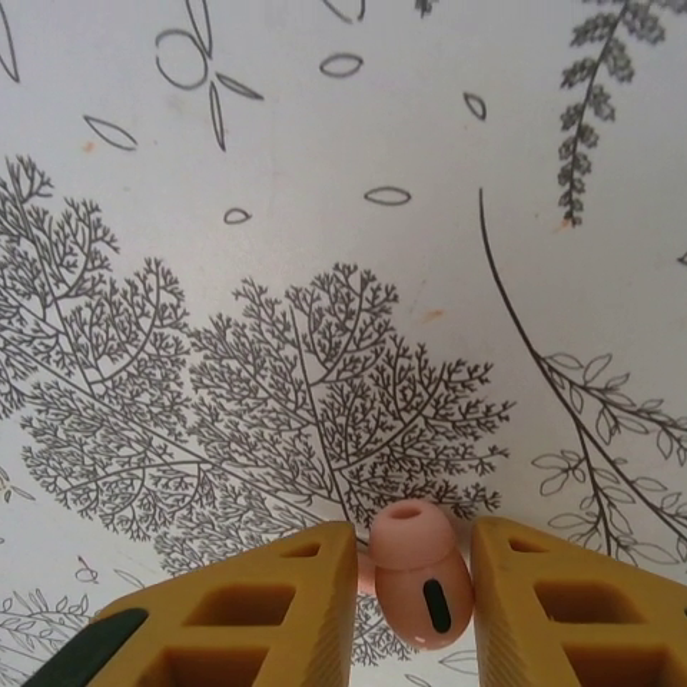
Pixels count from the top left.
Q: The length of the small salmon-pink earbud at (424, 587) is what, in meters? Roughly is fine. Format: JSON
A: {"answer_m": 0.02}
Q: More than 0.03 meters wide: is that true of the small salmon-pink earbud at (424, 587)? Format: JSON
A: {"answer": false}
Q: Depth of the small salmon-pink earbud at (424, 587) from the viewer, in meters? Roughly is fine. Format: JSON
A: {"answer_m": 0.08}
